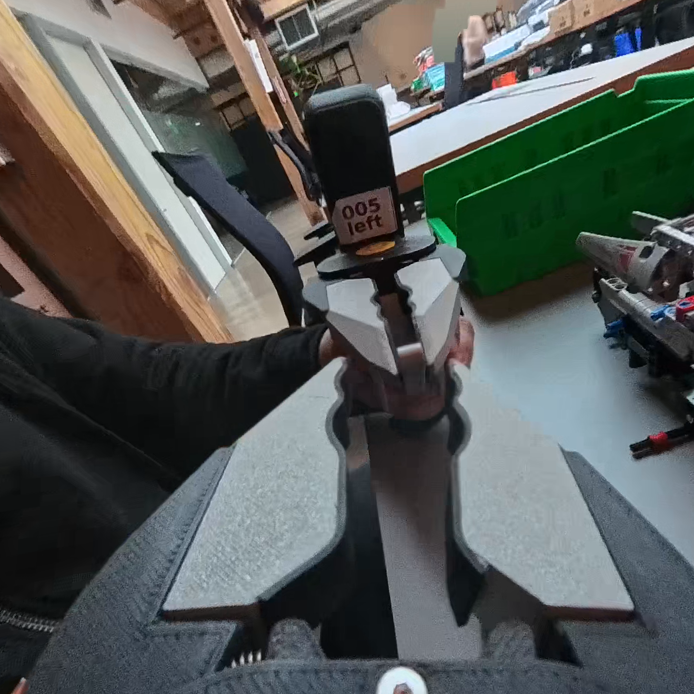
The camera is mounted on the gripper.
> Please tell me the depth of point (685, 149) as seen from the camera.
(1) 0.36 meters (2) 0.22 meters
1
> Depth of point (388, 611) from the viewer?
(1) 0.48 meters (2) 0.32 meters (3) 0.22 meters
3
> Is point (207, 227) more remote from the camera than point (84, 291)?
(1) Yes (2) No
1
> If you measured from the camera, would point (600, 428) or point (457, 281) be closer?
(1) point (600, 428) (2) point (457, 281)
2
> Please tell me the depth of point (324, 186) as seen from the camera.
(1) 0.09 meters (2) 0.27 meters (3) 0.15 meters
2
